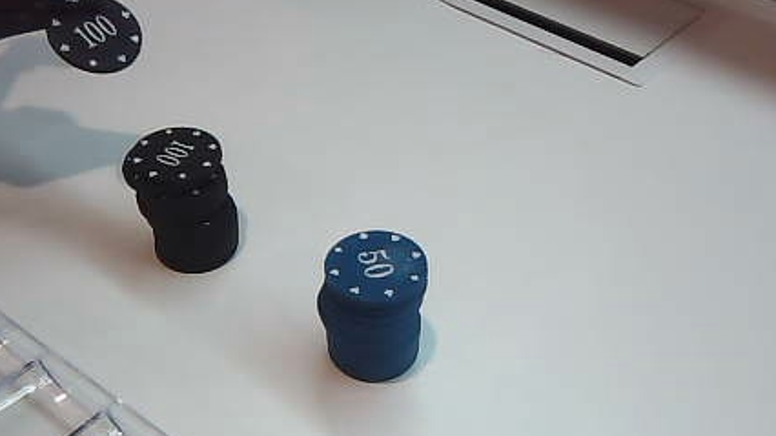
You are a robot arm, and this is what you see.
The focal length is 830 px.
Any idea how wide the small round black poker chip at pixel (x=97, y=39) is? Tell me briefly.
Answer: Best guess: 38 mm.
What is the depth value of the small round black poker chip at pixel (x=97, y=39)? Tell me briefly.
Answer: About 362 mm.
